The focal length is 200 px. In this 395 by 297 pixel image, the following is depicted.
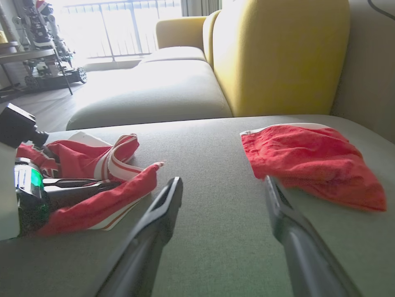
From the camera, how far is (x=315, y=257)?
0.058 m

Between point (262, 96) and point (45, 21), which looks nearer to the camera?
point (262, 96)

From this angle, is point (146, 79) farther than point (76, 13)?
No

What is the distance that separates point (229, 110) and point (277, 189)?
69.1 centimetres

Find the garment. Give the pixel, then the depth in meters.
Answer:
[92, 206], 0.232 meters

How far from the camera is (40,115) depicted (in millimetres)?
1964

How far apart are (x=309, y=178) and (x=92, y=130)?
488mm

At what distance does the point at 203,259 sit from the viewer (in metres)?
0.201

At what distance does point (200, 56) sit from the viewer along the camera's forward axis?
189.2 centimetres

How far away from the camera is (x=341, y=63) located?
0.573 m

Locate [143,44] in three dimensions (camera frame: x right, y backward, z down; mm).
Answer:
(-950, -3864, -1836)

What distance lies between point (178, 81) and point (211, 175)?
2.481ft

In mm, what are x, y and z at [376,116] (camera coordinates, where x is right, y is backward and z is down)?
(478, -493, -87)

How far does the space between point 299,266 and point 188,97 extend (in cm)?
73.9

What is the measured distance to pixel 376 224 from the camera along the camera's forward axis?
8.32 inches

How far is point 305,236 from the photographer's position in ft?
0.217

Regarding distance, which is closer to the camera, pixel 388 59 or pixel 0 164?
pixel 0 164

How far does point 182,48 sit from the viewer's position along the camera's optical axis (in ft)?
8.025
